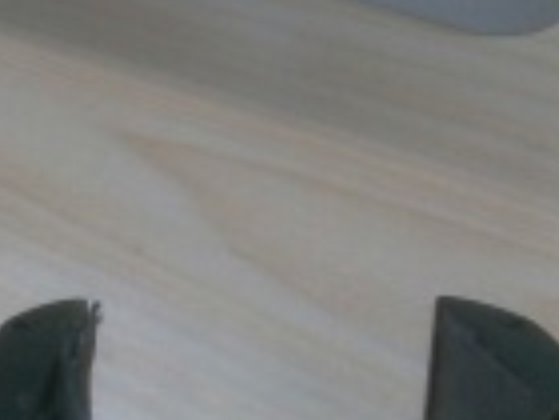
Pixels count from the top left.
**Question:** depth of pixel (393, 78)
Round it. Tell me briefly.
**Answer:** Roughly 19cm from the viewpoint.

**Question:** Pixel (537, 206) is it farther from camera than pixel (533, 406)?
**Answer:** yes

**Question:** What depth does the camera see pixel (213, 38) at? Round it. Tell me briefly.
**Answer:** Maybe 20cm.

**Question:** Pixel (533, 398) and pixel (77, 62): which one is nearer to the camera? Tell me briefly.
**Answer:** Going with pixel (533, 398).

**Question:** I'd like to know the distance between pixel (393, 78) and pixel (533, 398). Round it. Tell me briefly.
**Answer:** 12cm

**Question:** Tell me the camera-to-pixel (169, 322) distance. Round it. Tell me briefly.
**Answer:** Depth: 15cm.

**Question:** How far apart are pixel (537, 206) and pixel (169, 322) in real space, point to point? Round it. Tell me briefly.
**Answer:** Around 7cm.

